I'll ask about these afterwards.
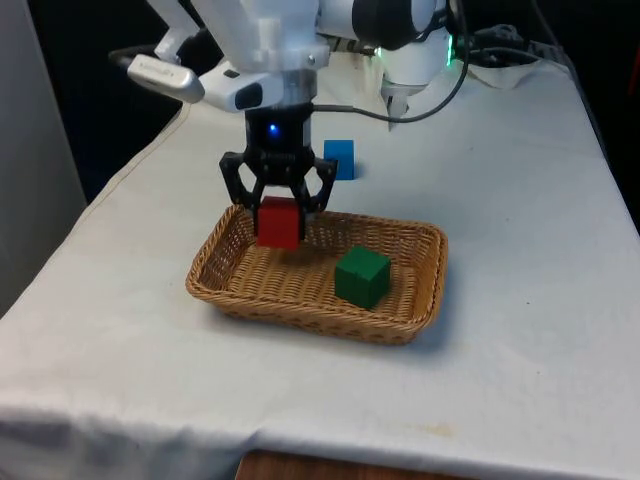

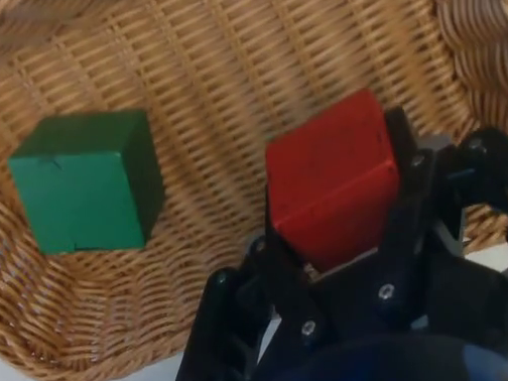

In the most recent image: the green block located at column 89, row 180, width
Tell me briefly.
About 7.1cm.

